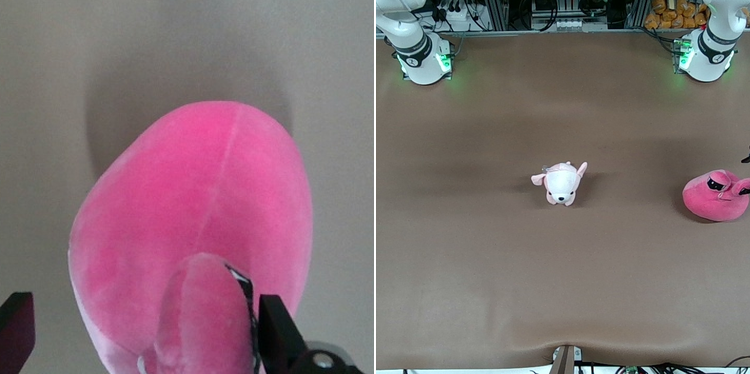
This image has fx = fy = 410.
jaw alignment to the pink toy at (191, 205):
Right: 1.8 centimeters, then up: 4.5 centimeters
